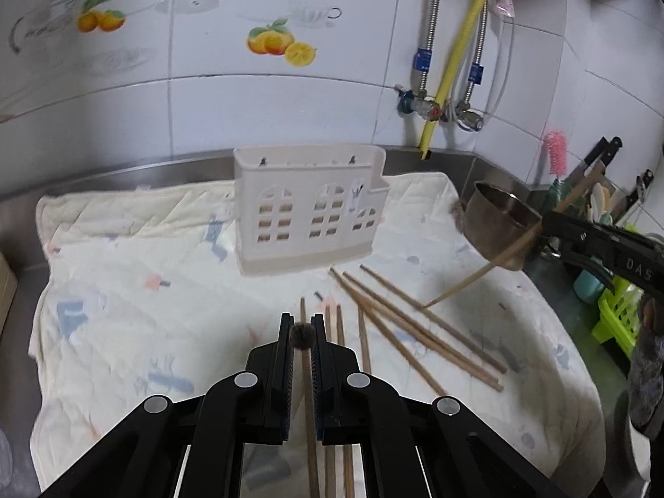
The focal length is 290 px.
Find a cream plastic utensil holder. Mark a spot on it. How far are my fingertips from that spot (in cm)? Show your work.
Where the fingertips would meet: at (302, 325), depth ≈ 13.1 cm
Cream plastic utensil holder: at (309, 204), depth ≈ 31.7 cm
Forward = object depth − fingertip depth = 31.7 − 13.1 = 18.6 cm
Right of the fingertips ≈ 0.7 cm
Down from the fingertips ≈ -8.3 cm
Distance = √(forward² + right² + down²) = √(18.6² + 0.7² + (-8.3)²) = 20.4 cm
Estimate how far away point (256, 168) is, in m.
0.272
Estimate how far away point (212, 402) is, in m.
0.063
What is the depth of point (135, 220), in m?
0.337
